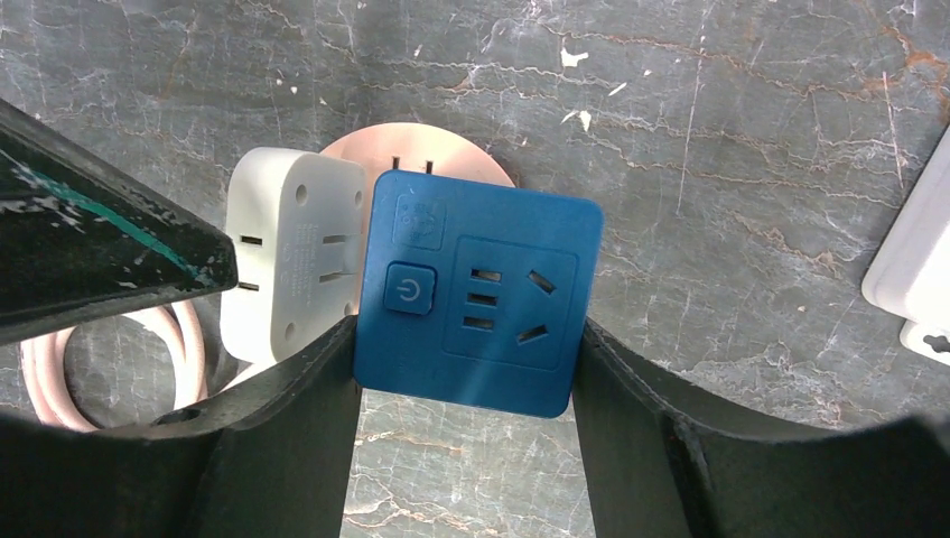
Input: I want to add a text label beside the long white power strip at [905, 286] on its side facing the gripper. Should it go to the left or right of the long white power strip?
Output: left
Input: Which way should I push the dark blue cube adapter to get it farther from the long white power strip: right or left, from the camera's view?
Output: left
